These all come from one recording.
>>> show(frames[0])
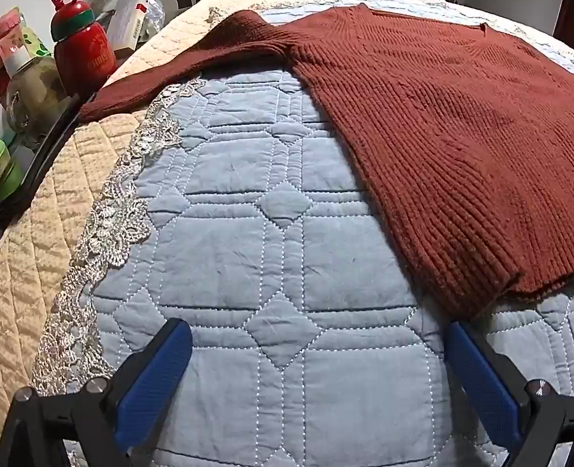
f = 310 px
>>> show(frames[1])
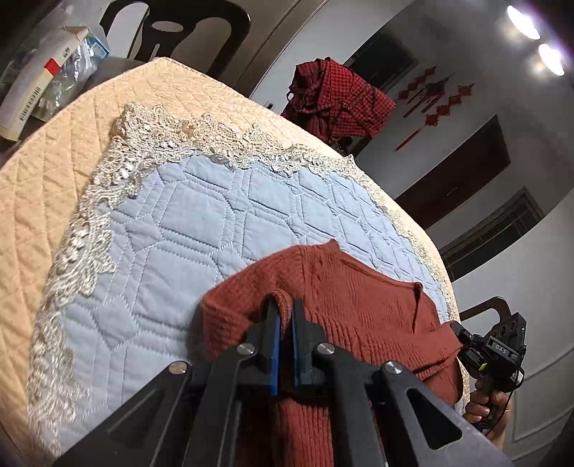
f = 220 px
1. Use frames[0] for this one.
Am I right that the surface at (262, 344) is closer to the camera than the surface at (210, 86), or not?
yes
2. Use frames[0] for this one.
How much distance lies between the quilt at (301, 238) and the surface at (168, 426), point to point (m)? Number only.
0.096
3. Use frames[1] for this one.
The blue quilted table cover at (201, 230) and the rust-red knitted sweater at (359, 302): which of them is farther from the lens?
rust-red knitted sweater
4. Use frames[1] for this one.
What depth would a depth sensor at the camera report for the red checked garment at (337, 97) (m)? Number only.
0.750
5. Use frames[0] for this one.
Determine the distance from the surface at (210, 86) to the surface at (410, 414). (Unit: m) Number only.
0.253
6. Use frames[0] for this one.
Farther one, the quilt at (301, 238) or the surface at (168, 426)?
quilt at (301, 238)
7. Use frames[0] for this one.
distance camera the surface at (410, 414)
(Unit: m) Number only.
0.088
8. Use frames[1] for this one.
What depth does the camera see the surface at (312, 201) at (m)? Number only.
0.250
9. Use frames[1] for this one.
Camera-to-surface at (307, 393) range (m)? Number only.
0.067
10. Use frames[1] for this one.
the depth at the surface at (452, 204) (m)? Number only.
2.326
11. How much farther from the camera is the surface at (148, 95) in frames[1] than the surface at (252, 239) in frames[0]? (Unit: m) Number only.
0.047
